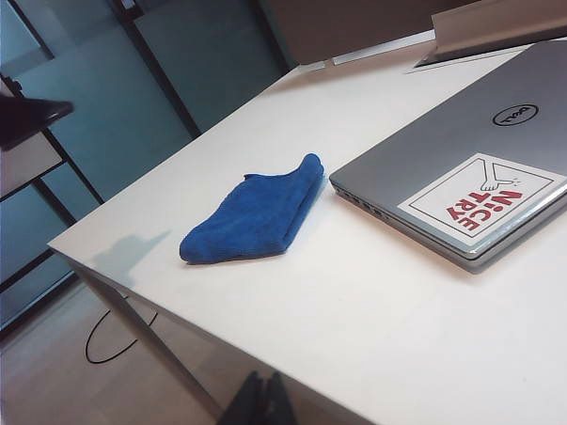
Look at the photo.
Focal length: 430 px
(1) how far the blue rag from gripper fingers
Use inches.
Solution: 14.6
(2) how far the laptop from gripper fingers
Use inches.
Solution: 13.1
